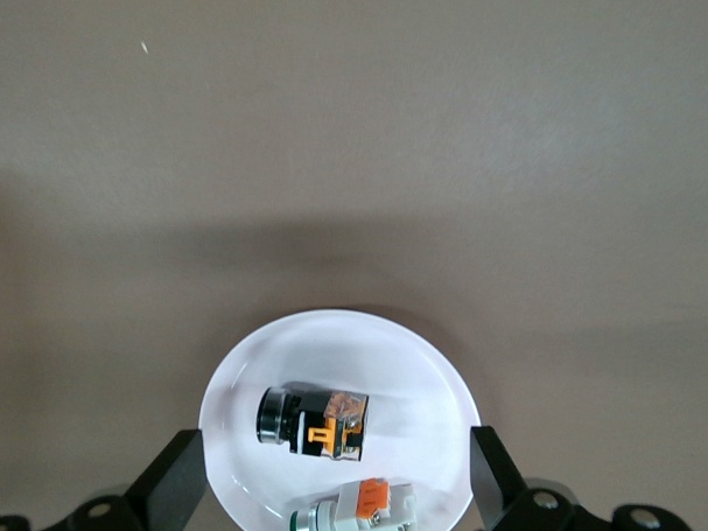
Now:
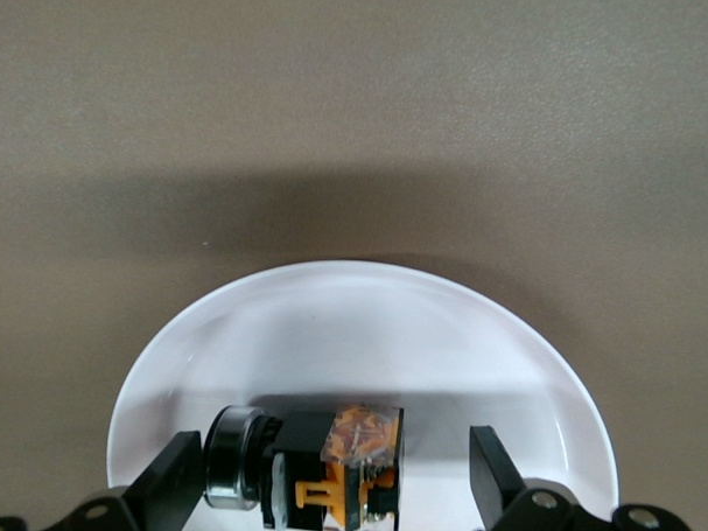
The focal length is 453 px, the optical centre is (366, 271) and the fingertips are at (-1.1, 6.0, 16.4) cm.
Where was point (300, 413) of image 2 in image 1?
[311, 394]
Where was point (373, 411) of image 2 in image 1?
[352, 396]
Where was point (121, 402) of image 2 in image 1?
[208, 390]
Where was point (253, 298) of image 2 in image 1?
[284, 329]
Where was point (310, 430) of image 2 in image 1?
[316, 403]
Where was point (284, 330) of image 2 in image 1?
[301, 348]
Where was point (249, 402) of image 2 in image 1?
[280, 389]
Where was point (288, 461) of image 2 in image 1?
[306, 416]
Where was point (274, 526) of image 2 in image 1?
[296, 451]
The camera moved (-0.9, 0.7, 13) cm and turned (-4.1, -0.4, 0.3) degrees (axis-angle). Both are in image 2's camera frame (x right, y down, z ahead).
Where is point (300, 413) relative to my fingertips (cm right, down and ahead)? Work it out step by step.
Same point in image 1: (311, 394)
Lens distortion: small
Corrected for the turn = (311, 394) rotated by (4.1, 0.4, -0.3) degrees = (316, 360)
Parallax in y = 360 − 413 = -53 px
Pixels from centre = 360 − 271 = 89 px
Depth = (focal length × move down − pixels from centre × move ahead) / parallax = (453 × 0.7 − 89 × 13) / (-53) = (317.1 − 1157) / (-53) = -839.9 / (-53) = 15.8 cm
Right of the camera = (x − centre x) × depth / focal length = (300 − 366) × 15.8 / 453 = -2.3 cm
Down from the camera = (y − centre y) × depth / focal length = (413 − 271) × 15.8 / 453 = 5.0 cm
Offset = (right, down, depth) − fingertips = (-2.3, 5.0, 15.8) − (-1.1, 6.0, 16.4) = (-1.2, -1.0, -0.6) cm
Would closing now pinch that exact spot? maybe
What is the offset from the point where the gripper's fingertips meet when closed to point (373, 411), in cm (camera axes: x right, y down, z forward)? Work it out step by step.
Same point in image 1: (352, 396)
Lens distortion: small
Corrected for the turn = (352, 396) rotated by (4.1, 0.4, -0.3) degrees = (356, 362)
Parallax in y = 362 − 411 = -49 px
Pixels from centre = 362 − 271 = 91 px
Depth = (focal length × move down − pixels from centre × move ahead) / parallax = (453 × 0.7 − 91 × 13) / (-49) = (317.1 − 1183) / (-49) = -865.9 / (-49) = 17.7 cm
Right of the camera = (x − centre x) × depth / focal length = (373 − 366) × 17.7 / 453 = 0.3 cm
Down from the camera = (y − centre y) × depth / focal length = (411 − 271) × 17.7 / 453 = 5.5 cm
Offset = (right, down, depth) − fingertips = (0.3, 5.5, 17.7) − (-1.1, 6.0, 16.4) = (1.4, -0.5, 1.3) cm
Would closing now pinch that exact spot? maybe
